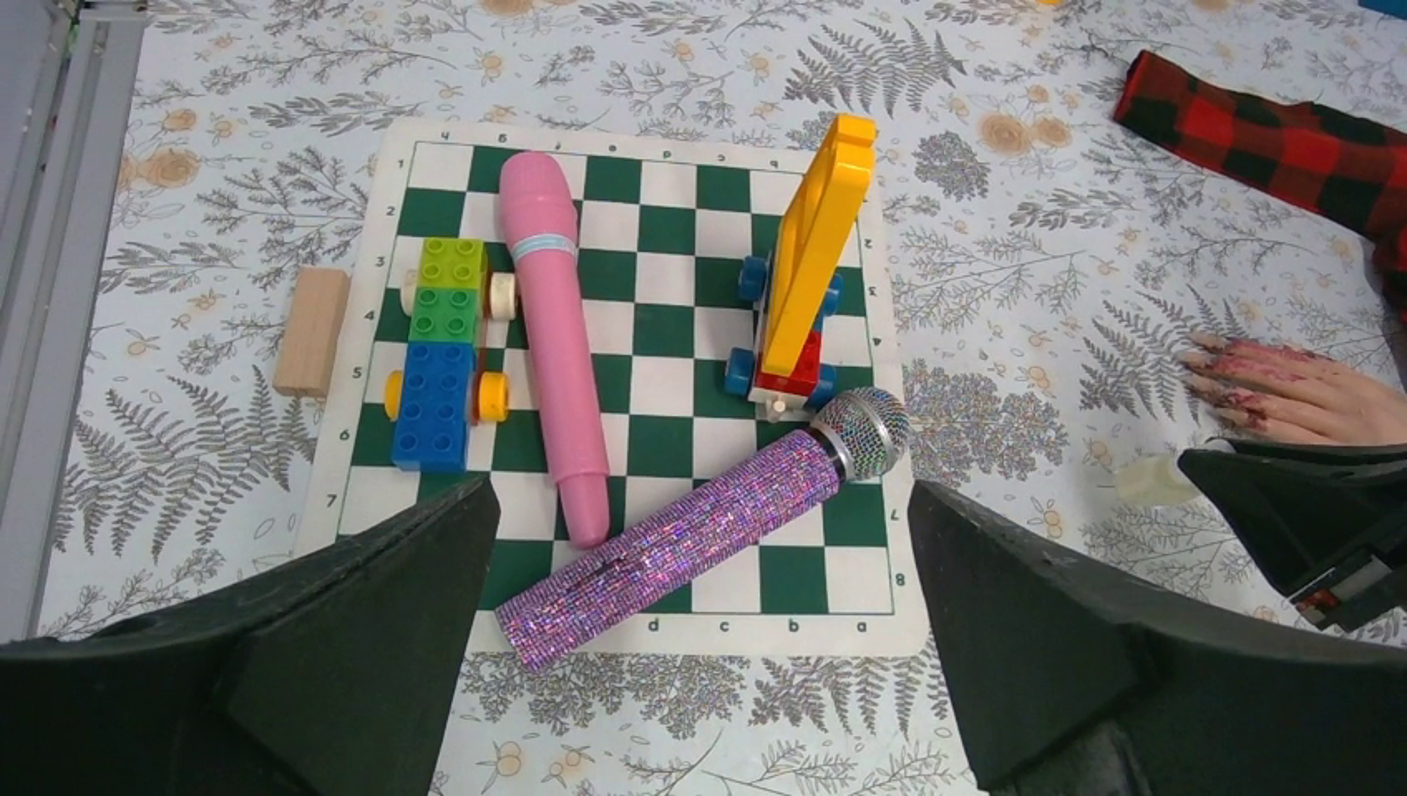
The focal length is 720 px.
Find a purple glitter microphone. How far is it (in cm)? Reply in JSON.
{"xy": [851, 443], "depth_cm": 37.6}
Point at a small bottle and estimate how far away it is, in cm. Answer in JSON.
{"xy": [1150, 481], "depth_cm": 42.7}
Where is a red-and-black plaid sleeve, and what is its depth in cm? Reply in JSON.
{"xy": [1301, 150], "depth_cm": 54.0}
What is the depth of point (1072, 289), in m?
0.490
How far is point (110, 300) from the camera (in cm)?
40.0
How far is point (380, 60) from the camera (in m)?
0.489
